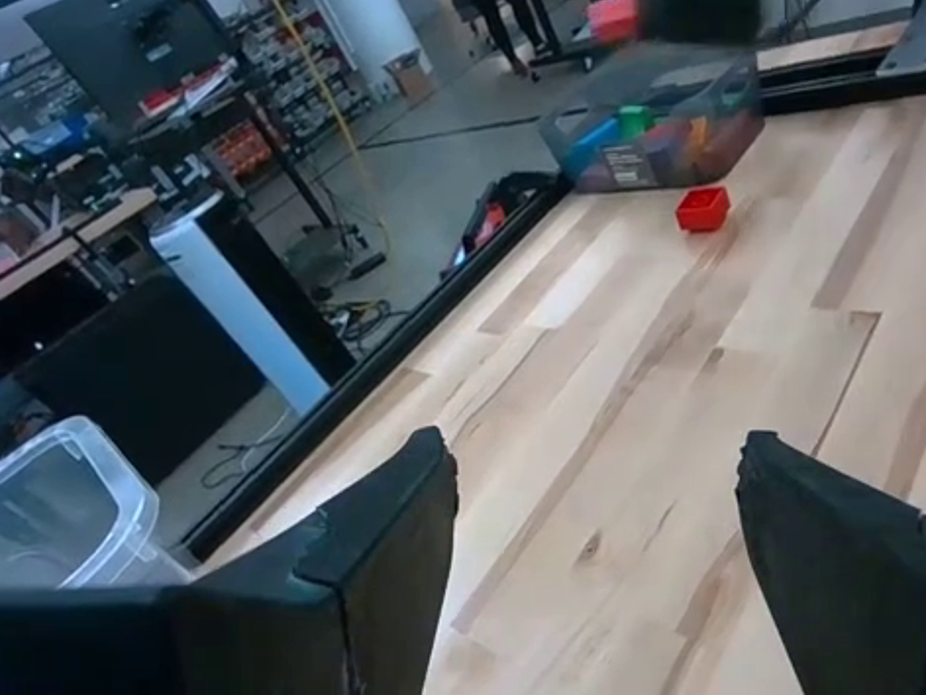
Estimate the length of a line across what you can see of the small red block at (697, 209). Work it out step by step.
Physical span ≈ 4.0 cm
Opposite edges: (677, 209), (728, 209)
Span in pixels = 728 - 677 = 51 px
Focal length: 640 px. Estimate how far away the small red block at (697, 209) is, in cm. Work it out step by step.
Distance from the camera = focal length · physical span / span in pixels = 640 · 4.0 / 51 = 50.2 cm
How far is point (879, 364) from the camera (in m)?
0.338
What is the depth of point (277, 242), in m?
3.781
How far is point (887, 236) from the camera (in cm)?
41.3
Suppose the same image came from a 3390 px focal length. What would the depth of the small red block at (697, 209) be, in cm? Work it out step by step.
Distance from the camera = focal length · physical span / span in pixels = 3390 · 4.0 / 51 = 265.9 cm
